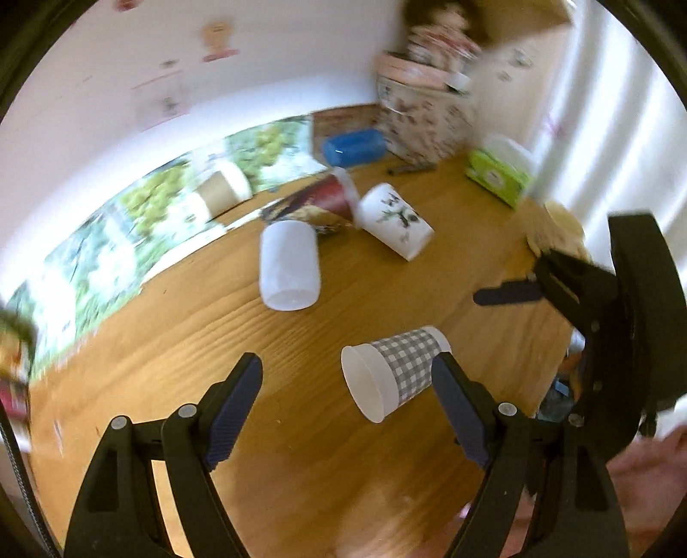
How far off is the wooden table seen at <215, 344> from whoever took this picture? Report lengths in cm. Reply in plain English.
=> Depth: 25.6 cm.
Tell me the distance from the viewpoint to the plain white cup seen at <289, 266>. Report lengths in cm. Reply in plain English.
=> The plain white cup seen at <289, 266> sits about 25.5 cm away.
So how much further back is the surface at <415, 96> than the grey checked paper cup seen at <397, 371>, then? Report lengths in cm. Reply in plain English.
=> That's about 17.1 cm.
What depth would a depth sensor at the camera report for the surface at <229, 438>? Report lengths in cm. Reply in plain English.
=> 7.2 cm, roughly.
